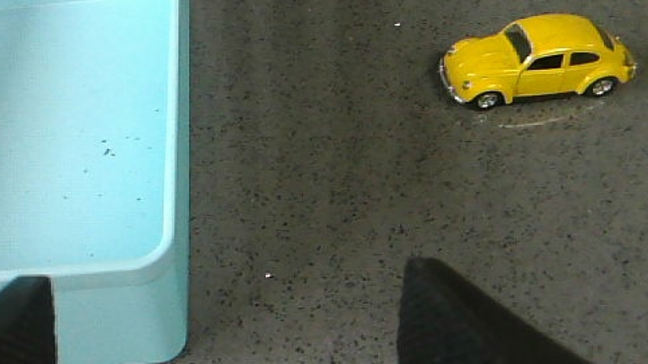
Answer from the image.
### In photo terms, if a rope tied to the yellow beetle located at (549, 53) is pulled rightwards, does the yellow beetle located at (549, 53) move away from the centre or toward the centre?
Away from the centre.

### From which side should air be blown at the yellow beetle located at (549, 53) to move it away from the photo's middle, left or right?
Left.

